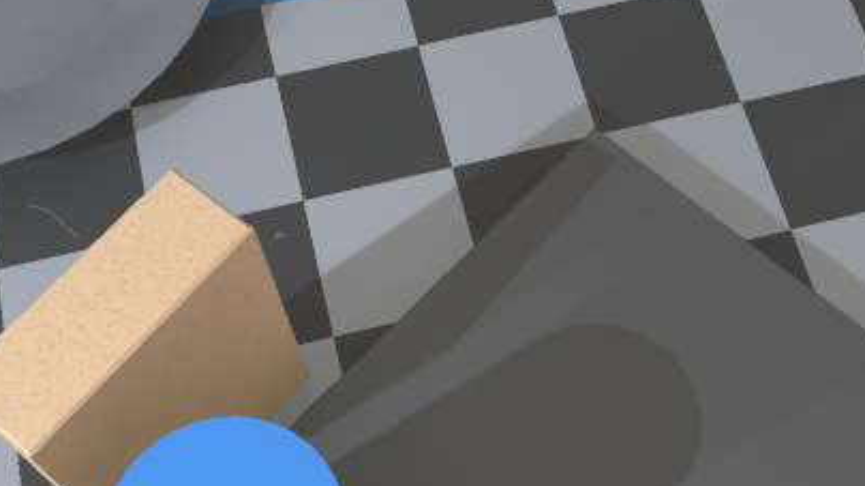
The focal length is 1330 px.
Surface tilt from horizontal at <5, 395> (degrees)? 0°.
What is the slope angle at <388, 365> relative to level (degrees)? 0°.
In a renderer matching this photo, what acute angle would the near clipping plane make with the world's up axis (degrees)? 63°.
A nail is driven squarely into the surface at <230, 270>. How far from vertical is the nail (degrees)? 89°.
